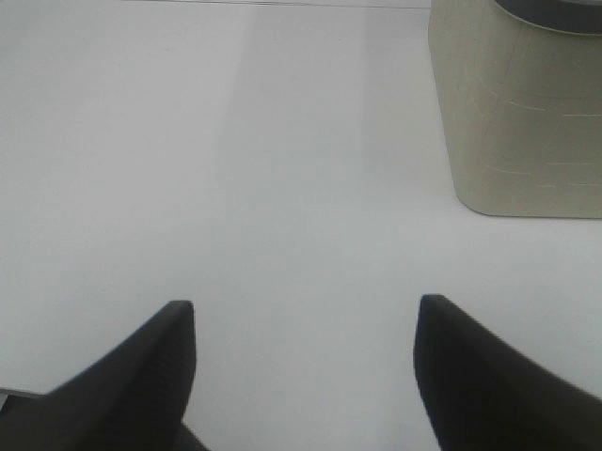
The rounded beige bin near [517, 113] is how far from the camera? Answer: 326 mm from the camera.
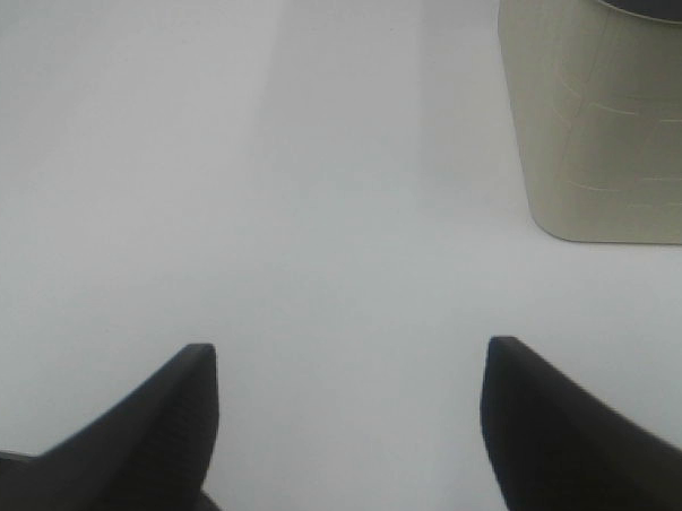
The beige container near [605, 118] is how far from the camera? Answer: 322 mm from the camera.
